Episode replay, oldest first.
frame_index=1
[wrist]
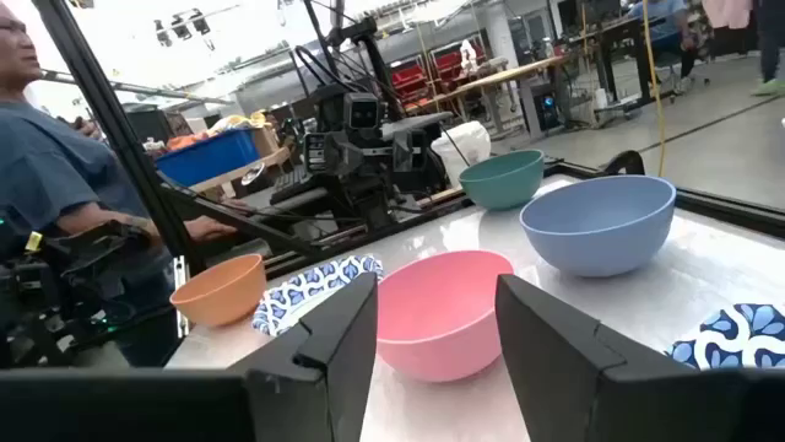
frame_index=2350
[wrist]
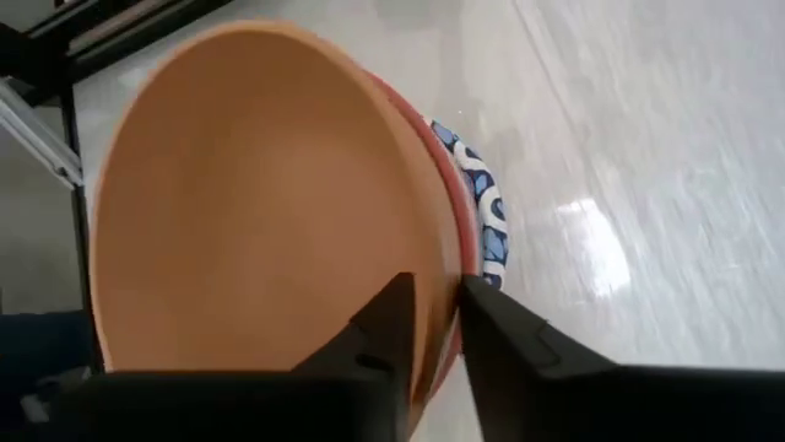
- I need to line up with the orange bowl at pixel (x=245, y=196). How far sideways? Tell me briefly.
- From here, 7.3 centimeters left.
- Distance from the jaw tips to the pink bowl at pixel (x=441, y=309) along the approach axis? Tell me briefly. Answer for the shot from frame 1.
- It's 25.8 centimeters.
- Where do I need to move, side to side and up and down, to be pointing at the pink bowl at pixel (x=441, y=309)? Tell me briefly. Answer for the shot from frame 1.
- It needs 3.6 centimeters right and 17.1 centimeters down.
